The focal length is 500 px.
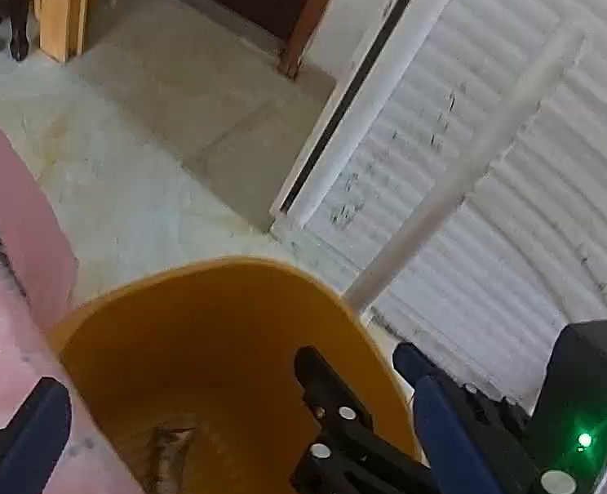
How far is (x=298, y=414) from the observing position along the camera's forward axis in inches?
15.82

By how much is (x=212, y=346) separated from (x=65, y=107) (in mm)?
1051

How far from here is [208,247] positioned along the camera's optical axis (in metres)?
1.11

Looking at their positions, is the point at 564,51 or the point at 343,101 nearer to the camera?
the point at 564,51

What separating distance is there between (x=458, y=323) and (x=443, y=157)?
39.3 centimetres

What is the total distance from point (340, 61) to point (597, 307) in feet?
4.33

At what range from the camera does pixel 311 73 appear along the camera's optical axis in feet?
5.16

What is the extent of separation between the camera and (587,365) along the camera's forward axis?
0.12 metres

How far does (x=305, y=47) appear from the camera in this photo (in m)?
1.51

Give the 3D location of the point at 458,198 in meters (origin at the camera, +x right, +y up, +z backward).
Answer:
(0.137, 0.042, -0.427)

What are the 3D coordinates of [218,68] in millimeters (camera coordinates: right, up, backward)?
(-258, 561, -1493)

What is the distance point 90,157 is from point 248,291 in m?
0.94

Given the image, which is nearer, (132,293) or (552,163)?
(132,293)

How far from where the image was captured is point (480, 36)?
2.250 feet

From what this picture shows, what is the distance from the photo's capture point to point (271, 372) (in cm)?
40.3

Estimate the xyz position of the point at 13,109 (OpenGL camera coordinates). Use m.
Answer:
(-0.739, 0.364, -1.104)

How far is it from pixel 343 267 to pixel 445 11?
610mm

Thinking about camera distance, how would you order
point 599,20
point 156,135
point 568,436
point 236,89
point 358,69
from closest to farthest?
point 568,436, point 599,20, point 358,69, point 156,135, point 236,89

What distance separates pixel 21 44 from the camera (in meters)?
1.17

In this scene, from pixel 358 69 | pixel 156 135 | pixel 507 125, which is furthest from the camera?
pixel 156 135

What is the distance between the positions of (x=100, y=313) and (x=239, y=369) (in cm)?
17.7

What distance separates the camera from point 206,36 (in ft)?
5.18

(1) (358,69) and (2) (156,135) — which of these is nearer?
(1) (358,69)
